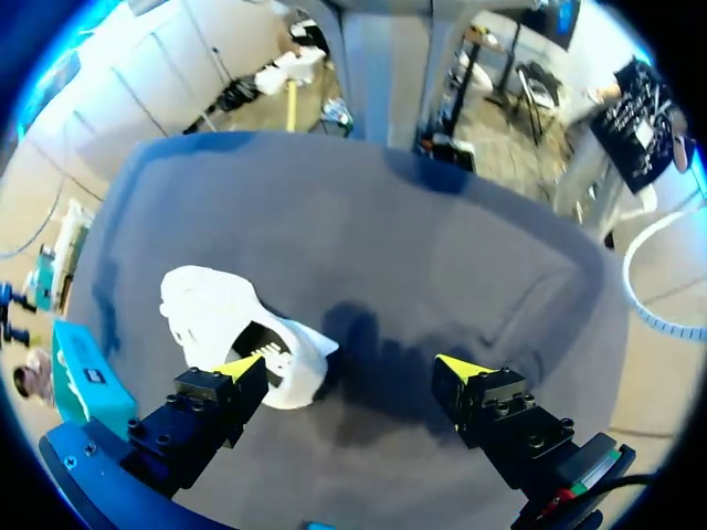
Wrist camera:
Tell me: the surface at x=513, y=390 or the surface at x=372, y=154, which is nearer the camera? Answer in a sentence.
=> Looking at the surface at x=513, y=390 and the surface at x=372, y=154, the camera sits closer to the surface at x=513, y=390.
The surface at x=494, y=105 vs the surface at x=182, y=250: is the first one farther from the camera?
=> Yes.
I'm wondering how far the surface at x=513, y=390 is from the surface at x=401, y=229. (Unit: cm) Answer in a sentence.
=> The surface at x=401, y=229 and the surface at x=513, y=390 are 28.4 centimetres apart.
the depth at the surface at x=401, y=229? (Unit: cm) Answer in a sentence.
=> Measured from the camera, the surface at x=401, y=229 is 32.6 centimetres away.
What's the distance from my viewpoint to the surface at x=324, y=452? (Unit: cm) Answer in a sentence.
=> From the viewpoint of this photo, the surface at x=324, y=452 is 24.3 centimetres away.
The surface at x=371, y=337 is how far from the camera? (Unit: cm) Answer in a sentence.
=> The surface at x=371, y=337 is at a depth of 28.7 centimetres.
